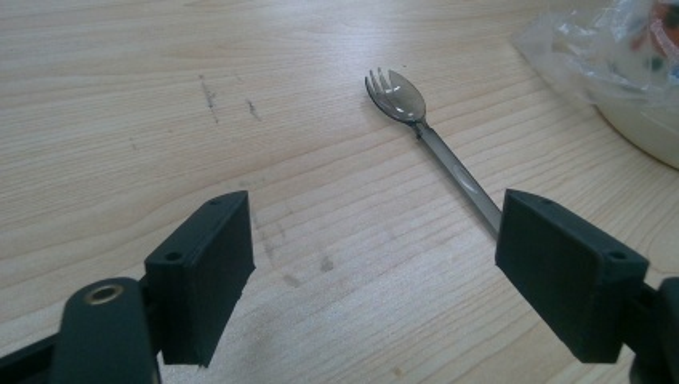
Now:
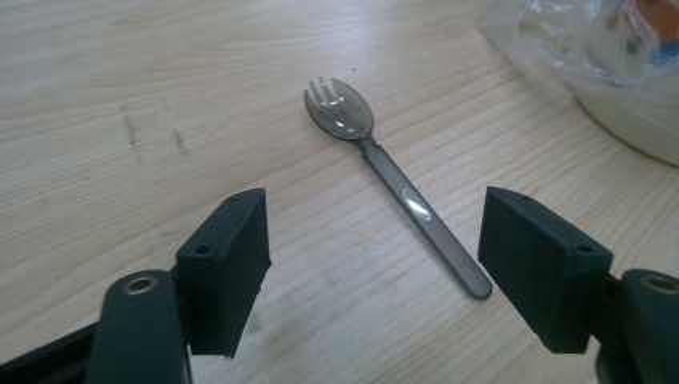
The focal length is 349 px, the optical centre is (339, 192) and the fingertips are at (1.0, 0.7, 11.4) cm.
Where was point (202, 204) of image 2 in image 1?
[275, 162]
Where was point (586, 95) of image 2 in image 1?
[609, 104]
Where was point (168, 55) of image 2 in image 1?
[238, 37]
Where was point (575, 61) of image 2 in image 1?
[604, 72]
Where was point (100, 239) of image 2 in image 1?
[186, 182]
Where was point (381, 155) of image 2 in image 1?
[434, 137]
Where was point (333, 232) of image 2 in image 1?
[392, 196]
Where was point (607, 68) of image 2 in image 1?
[631, 80]
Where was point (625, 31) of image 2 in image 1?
[650, 49]
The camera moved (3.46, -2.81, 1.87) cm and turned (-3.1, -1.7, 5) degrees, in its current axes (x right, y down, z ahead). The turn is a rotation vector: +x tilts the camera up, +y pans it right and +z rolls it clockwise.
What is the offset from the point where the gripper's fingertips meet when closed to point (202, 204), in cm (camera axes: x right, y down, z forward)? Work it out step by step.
In image 1: (275, 162)
Lens distortion: small
Without the rotation = (275, 162) rotated by (3.1, 1.7, -5) degrees = (282, 148)
Parallax in x = 282 − 202 = 80 px
Pixels from centre = 282 − 339 = -57 px
Depth = (focal length × move right − pixels from centre × move ahead) ÷ parallax = (349 × 3.46 − (-57) × 1.87) ÷ 80 = (1207.54 − (-106.59)) ÷ 80 = 1314.13 ÷ 80 = 16.4 cm
Right of the camera = (x − centre x) × depth ÷ focal length = (202 − 339) × 16.4 ÷ 349 = -6.4 cm
Down from the camera = (y − centre y) × depth ÷ focal length = (204 − 192) × 16.4 ÷ 349 = 0.6 cm
Offset = (right, down, depth) − fingertips = (-6.4, 0.6, 16.4) − (1.0, 0.7, 11.4) = (-7.4, -0.1, 5.0) cm
Is that point where the fingertips would close? no
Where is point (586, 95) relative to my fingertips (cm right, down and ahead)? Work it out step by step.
In image 1: (609, 104)
Lens distortion: small
Without the rotation = (609, 104) rotated by (3.1, 1.7, -5) degrees = (621, 56)
Parallax in y = 56 − 95 = -39 px
Pixels from centre = 56 − 192 = -136 px
Depth = (focal length × move down − pixels from centre × move ahead) ÷ parallax = (349 × (-2.81) − (-136) × 1.87) ÷ (-39) = (-980.69 − (-254.32)) ÷ (-39) = -726.37 ÷ (-39) = 18.6 cm
Right of the camera ≈ 13.3 cm
Down from the camera ≈ -5.3 cm
Offset = (right, down, depth) − fingertips = (13.3, -5.3, 18.6) − (1.0, 0.7, 11.4) = (12.3, -6.0, 7.2) cm
Is that point where the fingertips would close? no
